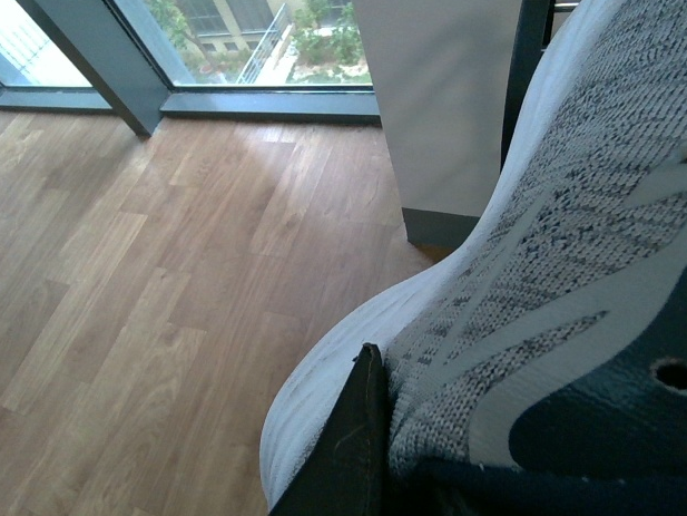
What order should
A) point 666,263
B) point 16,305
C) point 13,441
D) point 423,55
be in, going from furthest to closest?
point 16,305
point 13,441
point 423,55
point 666,263

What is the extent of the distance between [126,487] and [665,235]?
3.050 ft

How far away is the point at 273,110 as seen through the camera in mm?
1188

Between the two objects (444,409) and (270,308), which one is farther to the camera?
(270,308)

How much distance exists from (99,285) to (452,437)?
3.841 ft

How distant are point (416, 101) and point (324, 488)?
578 millimetres

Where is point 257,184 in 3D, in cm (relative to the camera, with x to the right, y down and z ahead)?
(-21.4, -18.3, 111.4)

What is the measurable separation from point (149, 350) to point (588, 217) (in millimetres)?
984

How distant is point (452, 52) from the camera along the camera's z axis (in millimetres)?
501

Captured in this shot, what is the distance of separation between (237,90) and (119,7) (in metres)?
0.35

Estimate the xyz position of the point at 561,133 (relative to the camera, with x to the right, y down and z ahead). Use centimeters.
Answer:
(4.6, -2.7, 9.4)

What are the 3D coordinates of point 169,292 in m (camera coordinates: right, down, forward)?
(-0.390, 0.078, 0.997)

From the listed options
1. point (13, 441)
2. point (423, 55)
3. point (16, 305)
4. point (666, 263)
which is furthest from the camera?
point (16, 305)

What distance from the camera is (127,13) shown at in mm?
1175

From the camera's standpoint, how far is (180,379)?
0.87 m

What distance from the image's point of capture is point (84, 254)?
1144 millimetres

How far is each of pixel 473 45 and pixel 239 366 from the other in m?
0.67

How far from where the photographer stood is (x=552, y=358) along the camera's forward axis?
61 millimetres

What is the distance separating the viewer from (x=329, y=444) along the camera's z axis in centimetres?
6.6

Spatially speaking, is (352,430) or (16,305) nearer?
(352,430)

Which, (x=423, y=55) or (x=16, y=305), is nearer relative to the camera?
(x=423, y=55)

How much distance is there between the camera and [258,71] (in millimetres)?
1260

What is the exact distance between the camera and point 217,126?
1292mm
